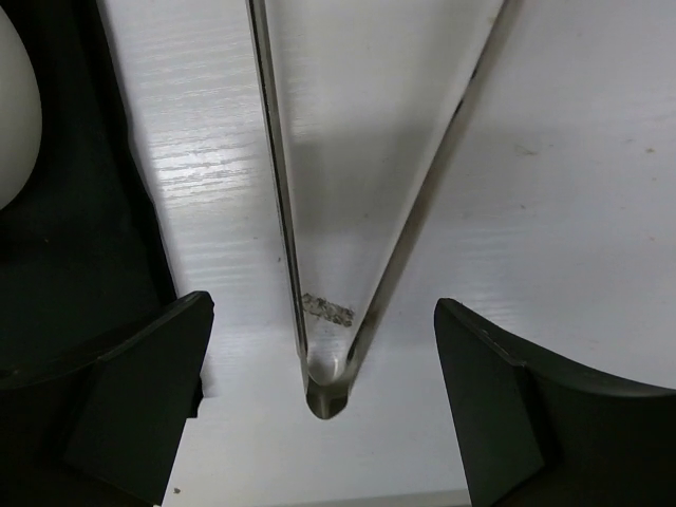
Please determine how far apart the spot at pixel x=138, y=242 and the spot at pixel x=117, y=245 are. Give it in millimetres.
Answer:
10
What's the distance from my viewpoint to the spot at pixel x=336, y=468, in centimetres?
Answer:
23.2
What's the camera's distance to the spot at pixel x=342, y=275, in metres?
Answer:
0.194
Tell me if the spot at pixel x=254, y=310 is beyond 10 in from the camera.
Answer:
No.
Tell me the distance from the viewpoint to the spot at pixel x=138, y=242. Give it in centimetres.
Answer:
17.9
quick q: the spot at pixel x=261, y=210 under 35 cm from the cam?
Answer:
Yes.
